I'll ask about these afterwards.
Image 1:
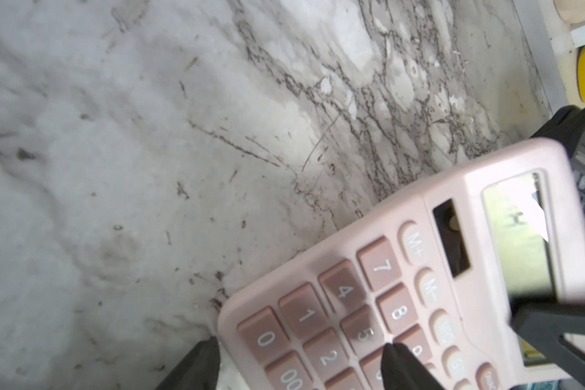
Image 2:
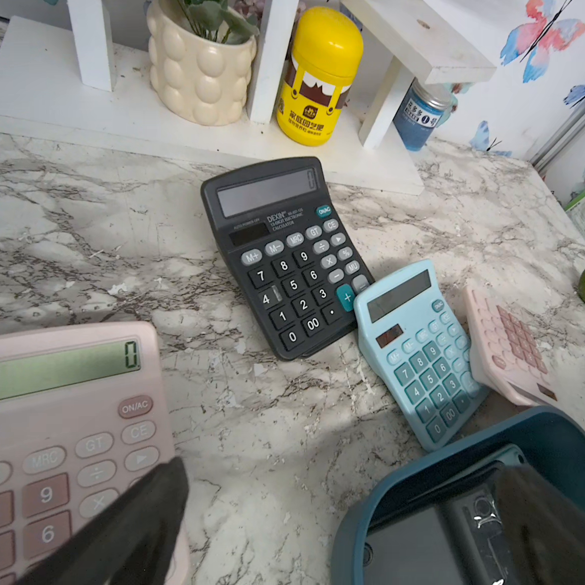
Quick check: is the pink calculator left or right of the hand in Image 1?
right

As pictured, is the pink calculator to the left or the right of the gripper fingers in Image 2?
left

